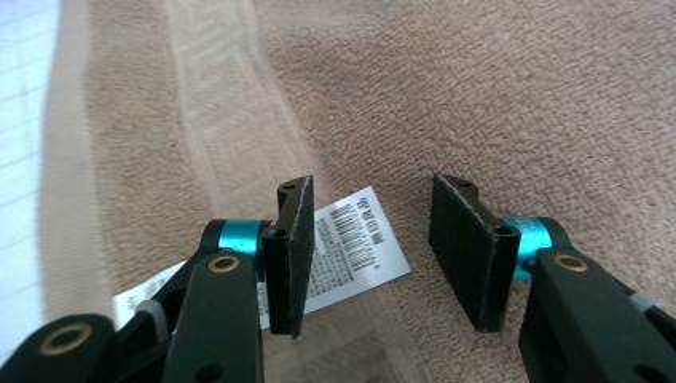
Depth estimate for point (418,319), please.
13.1 cm
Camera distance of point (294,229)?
7.9 cm
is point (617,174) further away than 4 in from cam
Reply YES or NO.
YES
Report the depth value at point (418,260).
13.7 cm
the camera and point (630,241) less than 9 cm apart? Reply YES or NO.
NO
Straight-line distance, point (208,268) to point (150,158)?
11.5 cm
